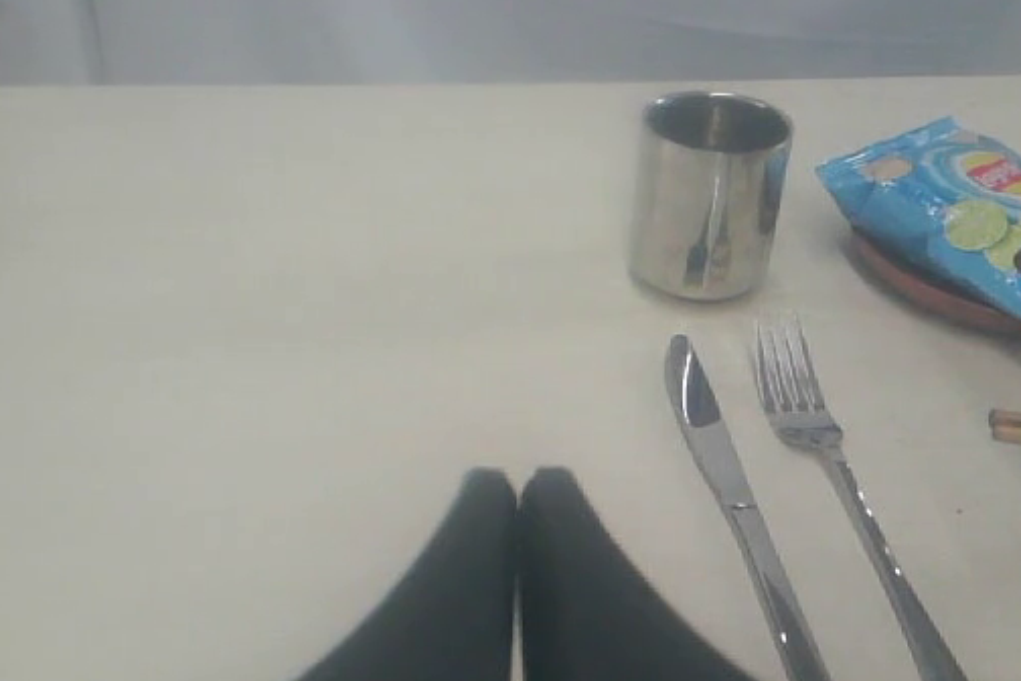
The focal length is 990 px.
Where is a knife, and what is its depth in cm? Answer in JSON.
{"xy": [693, 398], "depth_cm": 40.5}
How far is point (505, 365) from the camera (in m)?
0.423
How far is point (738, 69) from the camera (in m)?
1.077
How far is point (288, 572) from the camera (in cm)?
32.9
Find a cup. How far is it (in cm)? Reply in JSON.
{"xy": [728, 171], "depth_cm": 41.7}
